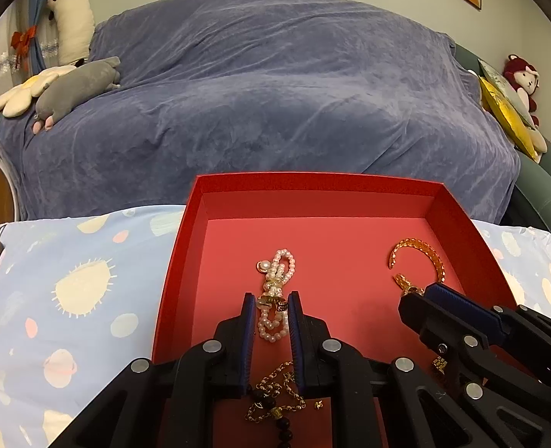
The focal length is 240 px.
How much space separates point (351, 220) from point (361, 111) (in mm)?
488

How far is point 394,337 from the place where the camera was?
140 millimetres

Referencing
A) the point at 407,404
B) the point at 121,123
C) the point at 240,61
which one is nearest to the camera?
the point at 407,404

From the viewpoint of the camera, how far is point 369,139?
22.91 inches

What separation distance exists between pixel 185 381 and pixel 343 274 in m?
0.148

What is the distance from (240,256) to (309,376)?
0.131m

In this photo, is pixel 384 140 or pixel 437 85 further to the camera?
pixel 437 85

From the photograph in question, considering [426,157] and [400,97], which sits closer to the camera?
[426,157]

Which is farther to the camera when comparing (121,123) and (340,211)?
(121,123)

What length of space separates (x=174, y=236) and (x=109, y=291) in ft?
0.252

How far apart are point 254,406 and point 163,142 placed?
0.632 meters

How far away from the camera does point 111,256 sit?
0.176 m

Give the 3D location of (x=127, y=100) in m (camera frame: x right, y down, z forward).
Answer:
(-0.463, -0.401, 0.571)

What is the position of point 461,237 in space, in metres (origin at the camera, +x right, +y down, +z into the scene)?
(0.173, 0.008, 0.171)

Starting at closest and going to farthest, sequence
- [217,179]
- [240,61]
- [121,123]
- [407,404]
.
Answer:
[407,404] < [217,179] < [121,123] < [240,61]

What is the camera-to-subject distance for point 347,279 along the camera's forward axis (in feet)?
0.574

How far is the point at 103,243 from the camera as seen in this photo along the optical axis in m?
0.184

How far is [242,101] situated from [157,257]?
505 millimetres

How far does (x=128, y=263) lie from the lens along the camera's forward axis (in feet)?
0.570

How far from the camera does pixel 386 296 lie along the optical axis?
0.164m

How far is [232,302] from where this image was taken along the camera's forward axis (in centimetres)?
15.8

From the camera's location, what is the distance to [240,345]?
7.6 centimetres

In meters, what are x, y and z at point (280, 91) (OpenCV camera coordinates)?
(0.014, -0.361, 0.575)
